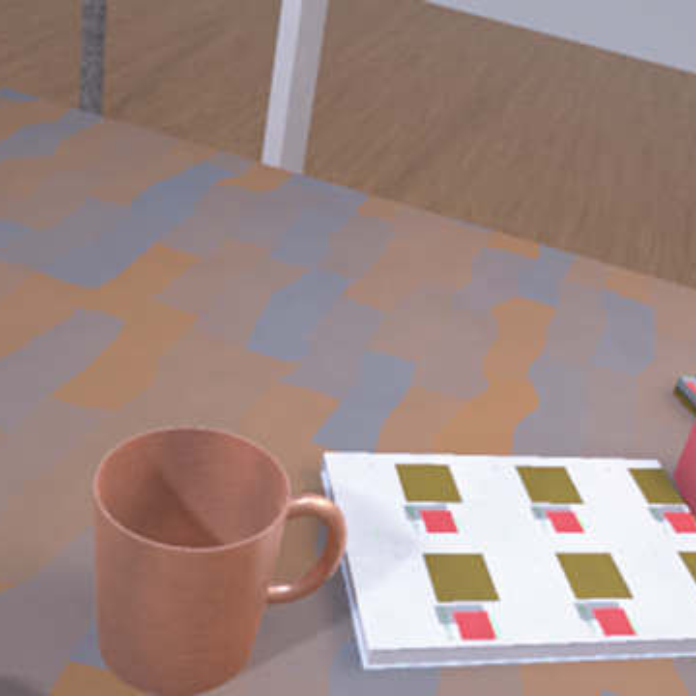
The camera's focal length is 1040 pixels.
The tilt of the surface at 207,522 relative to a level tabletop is 86°.
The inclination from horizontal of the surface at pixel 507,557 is 0°.
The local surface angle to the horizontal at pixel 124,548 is 88°.
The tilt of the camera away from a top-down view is 59°.
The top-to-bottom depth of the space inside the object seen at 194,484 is 86 millimetres.
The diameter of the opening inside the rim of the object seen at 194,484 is 82 millimetres.
